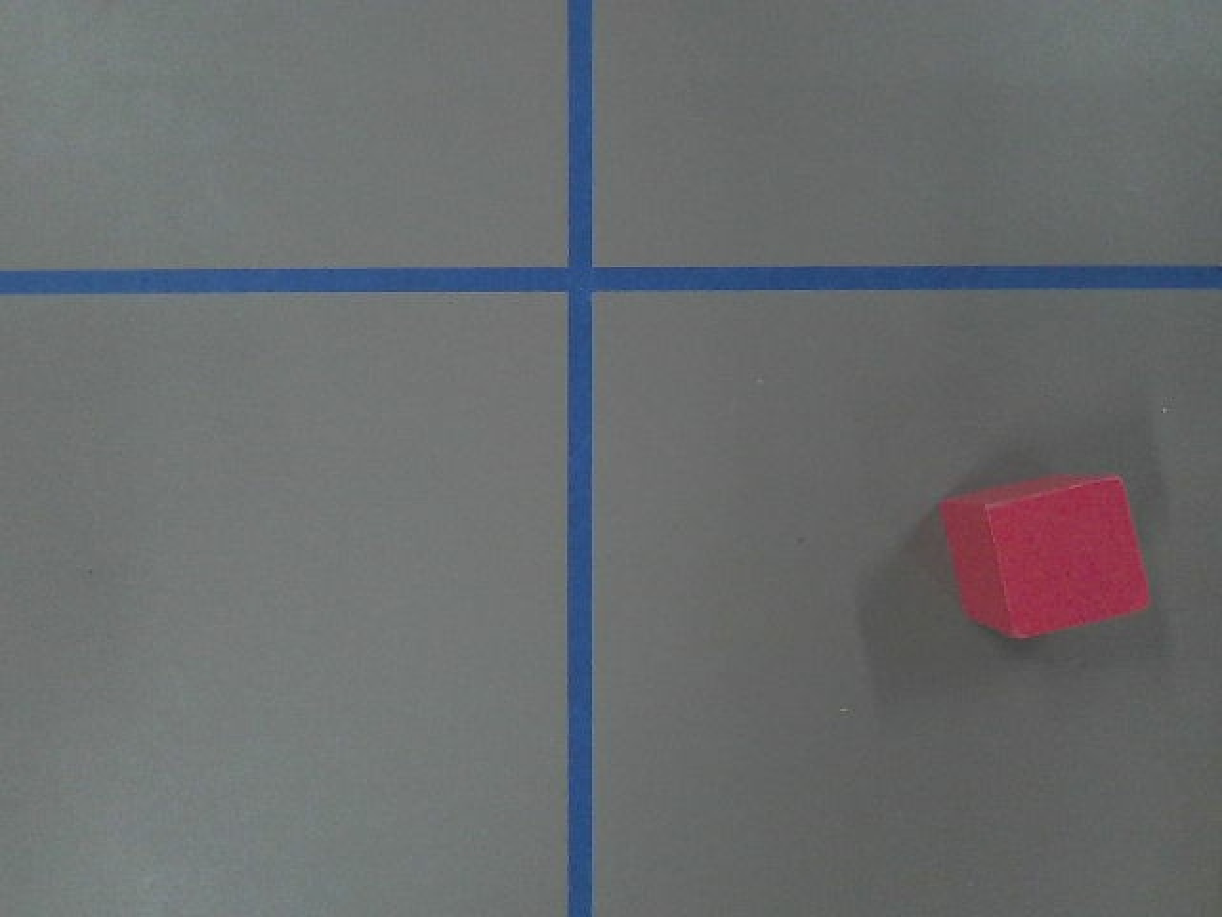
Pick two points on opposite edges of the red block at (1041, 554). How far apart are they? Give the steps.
Real span ≈ 6.5 cm
Opposite edges: (958, 574), (1134, 534)
Span in the image = √((1134 − 958)² + (574 − 534)²) = 180 px
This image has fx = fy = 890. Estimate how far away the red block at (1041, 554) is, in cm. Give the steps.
Distance from the camera = focal length × real span ÷ span in the image = 890 × 6.5 ÷ 180 = 32.1 cm
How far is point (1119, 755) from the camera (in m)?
0.368
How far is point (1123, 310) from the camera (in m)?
0.368
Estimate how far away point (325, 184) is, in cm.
37.4
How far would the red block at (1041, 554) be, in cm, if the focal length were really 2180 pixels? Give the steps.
Distance from the camera = focal length × real span ÷ span in the image = 2180 × 6.5 ÷ 180 = 78.7 cm
